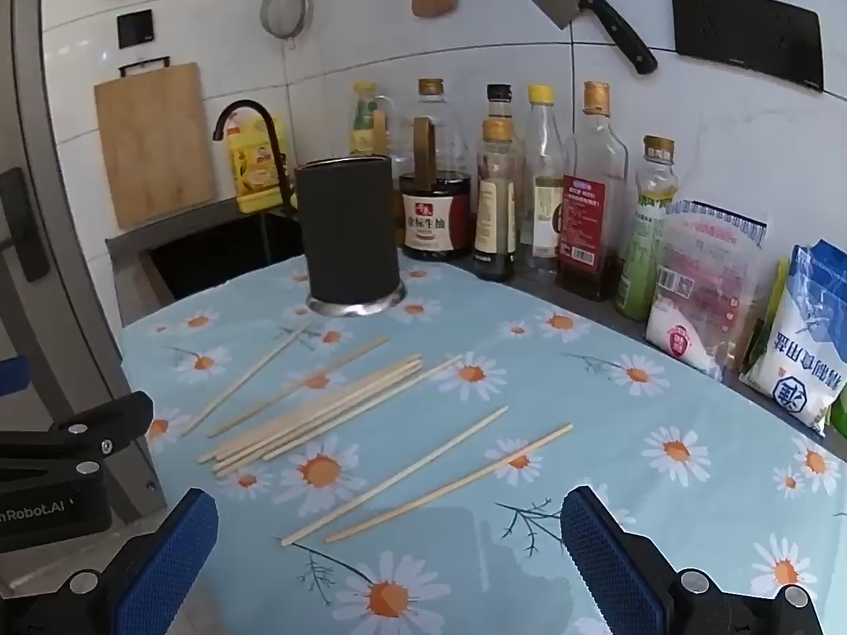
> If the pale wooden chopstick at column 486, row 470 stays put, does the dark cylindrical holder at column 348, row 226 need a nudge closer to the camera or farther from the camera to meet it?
Closer.
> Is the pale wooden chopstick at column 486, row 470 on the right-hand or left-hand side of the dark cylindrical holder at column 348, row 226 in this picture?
Right.
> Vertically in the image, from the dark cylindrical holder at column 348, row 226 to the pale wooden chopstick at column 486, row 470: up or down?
Down.
